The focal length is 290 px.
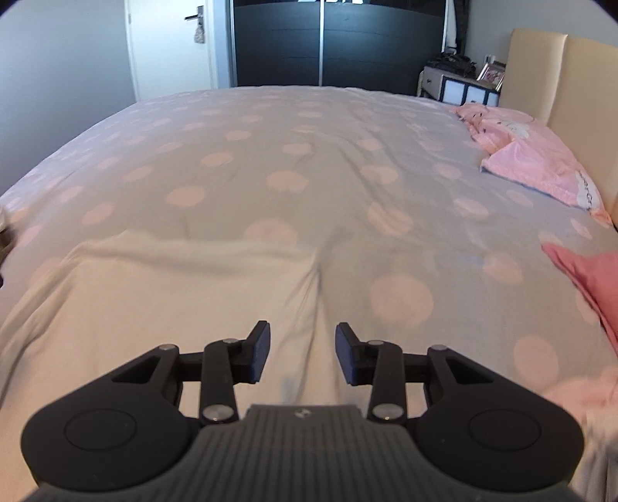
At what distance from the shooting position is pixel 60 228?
0.349 m

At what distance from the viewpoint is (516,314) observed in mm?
259

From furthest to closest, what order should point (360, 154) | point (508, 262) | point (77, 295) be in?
1. point (360, 154)
2. point (508, 262)
3. point (77, 295)

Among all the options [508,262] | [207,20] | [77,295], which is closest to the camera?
[77,295]

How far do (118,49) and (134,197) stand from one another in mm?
1973

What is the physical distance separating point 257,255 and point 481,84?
4.419 ft

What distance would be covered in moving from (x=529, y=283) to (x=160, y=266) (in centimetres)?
45.3

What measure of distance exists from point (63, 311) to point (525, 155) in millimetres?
882

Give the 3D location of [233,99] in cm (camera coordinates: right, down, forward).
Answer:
(-25.7, -55.7, 87.0)

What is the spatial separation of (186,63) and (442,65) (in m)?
1.669

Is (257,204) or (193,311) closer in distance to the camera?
(193,311)

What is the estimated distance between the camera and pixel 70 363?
7.87 inches

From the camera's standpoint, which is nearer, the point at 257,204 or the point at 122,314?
the point at 122,314

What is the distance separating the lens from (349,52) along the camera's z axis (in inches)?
58.67

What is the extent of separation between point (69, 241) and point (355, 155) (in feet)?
1.696

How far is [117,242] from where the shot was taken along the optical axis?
12.77 inches

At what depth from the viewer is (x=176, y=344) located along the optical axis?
0.767 feet

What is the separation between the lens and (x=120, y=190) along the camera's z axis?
42.7cm

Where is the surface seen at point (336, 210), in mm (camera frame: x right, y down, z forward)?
(38, -67, 383)

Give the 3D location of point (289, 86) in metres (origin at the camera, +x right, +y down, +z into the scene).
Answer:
(-0.076, -0.702, 1.020)

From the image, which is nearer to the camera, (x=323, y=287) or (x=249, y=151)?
(x=323, y=287)

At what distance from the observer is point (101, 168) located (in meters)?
0.506

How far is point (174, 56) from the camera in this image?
1.511 meters
